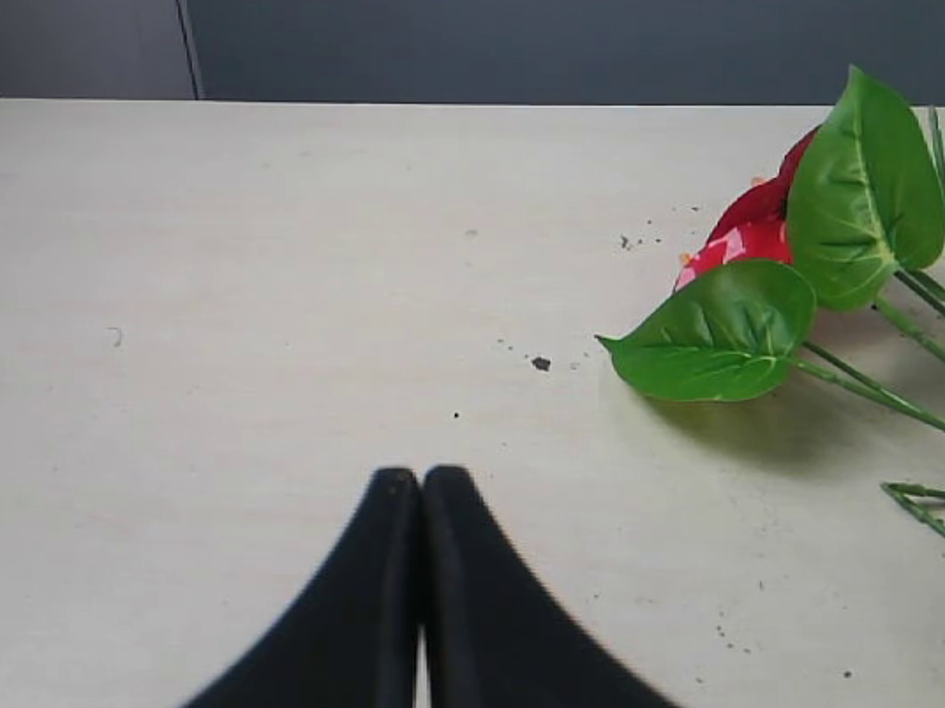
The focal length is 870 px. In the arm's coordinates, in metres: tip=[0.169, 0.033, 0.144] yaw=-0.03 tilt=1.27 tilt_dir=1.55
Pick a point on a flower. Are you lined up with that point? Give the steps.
Flower: at (748, 229)
Going straight down, the gripper lands: below the picture
Offset right in the picture ≈ 0.146 m
Offset up in the picture ≈ 0.248 m
Picture right, in the arm's axes = (cos(yaw), sin(yaw)) = (cos(-0.03), sin(-0.03)) = (1.000, -0.030)
Picture up, in the arm's axes = (-sin(yaw), cos(yaw)) = (0.030, 1.000)
Move = offset right × picture right + offset up × picture up = 0.146 × (1.000, -0.030) + 0.248 × (0.030, 1.000) = (0.153, 0.244) m
Target = tip + move = (0.169, 0.033) + (0.153, 0.244) = (0.322, 0.277) m
Length of the move = √(0.153² + 0.244²) = 0.288 m
Lined up (within 0.02 m)? 0.288 ≥ 0.02, so no
